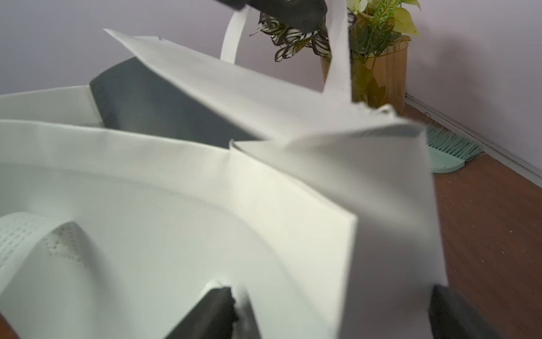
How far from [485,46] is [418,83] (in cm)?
19.6

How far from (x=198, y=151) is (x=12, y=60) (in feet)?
2.265

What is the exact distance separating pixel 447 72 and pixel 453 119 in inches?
3.46

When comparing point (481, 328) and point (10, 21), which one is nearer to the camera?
point (481, 328)

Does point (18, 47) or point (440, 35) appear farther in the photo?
point (18, 47)

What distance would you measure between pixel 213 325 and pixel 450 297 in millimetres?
66

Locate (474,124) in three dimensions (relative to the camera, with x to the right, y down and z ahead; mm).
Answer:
(375, -76, 498)

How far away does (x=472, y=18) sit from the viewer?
1.423 ft

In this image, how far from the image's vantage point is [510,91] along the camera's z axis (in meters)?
0.407

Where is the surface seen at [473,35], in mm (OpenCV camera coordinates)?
(341, -210, 441)

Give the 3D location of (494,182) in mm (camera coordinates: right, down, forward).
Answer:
(343, 19, 418)

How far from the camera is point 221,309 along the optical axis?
0.090m

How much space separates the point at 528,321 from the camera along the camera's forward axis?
26.2 cm

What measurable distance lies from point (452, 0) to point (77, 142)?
1.910 feet

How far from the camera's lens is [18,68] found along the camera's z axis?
2.006 ft

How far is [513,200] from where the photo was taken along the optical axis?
38.0 cm

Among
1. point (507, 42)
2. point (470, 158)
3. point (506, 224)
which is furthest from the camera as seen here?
point (470, 158)

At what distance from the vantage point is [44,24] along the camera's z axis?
1.915 ft

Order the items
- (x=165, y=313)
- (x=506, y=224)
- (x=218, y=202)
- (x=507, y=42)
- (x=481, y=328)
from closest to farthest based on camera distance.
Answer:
(x=481, y=328) < (x=218, y=202) < (x=165, y=313) < (x=506, y=224) < (x=507, y=42)

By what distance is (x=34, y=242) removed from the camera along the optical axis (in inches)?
5.18

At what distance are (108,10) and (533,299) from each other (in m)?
0.753

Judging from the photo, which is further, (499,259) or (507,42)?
(507,42)

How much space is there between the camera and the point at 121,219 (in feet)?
0.395
